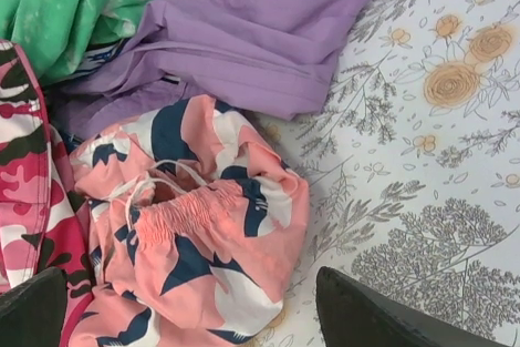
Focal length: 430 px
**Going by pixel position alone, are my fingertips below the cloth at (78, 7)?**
yes

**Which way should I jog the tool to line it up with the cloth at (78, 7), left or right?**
left

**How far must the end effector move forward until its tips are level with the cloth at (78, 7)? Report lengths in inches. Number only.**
15.4

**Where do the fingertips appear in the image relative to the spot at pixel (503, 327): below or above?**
above

